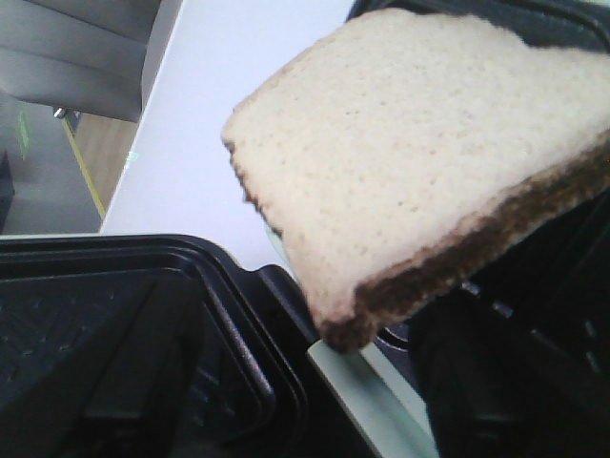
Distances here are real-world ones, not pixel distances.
point-to-point distance the spot at pixel [593, 177]–the spot at pixel [533, 52]: 43 mm.
the spot at pixel [557, 234] depth value: 145 mm.
depth of the spot at pixel [253, 15]: 401 mm.
distance camera to the spot at pixel [323, 162]: 138 mm.
the spot at pixel [593, 177] camera depth: 110 mm.
